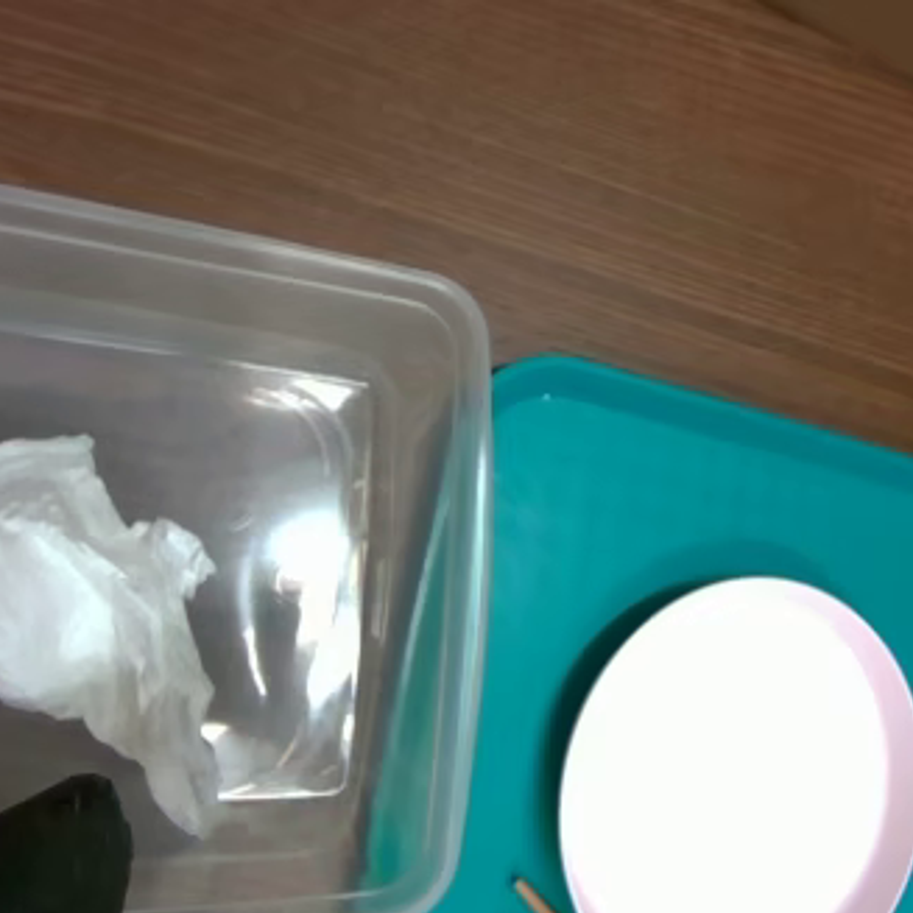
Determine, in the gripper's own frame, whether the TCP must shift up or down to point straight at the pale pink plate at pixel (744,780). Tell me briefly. Shift down.
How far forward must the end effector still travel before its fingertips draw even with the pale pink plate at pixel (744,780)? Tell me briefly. The pale pink plate is 0.242 meters ahead.
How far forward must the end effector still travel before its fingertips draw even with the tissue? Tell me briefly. The tissue is 0.152 meters ahead.
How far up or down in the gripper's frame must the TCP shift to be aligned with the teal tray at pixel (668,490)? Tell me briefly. Go 0.100 meters down.
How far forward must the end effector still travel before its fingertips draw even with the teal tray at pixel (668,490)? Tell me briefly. The teal tray is 0.297 meters ahead.
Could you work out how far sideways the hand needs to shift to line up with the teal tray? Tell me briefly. Approximately 0.046 meters right.
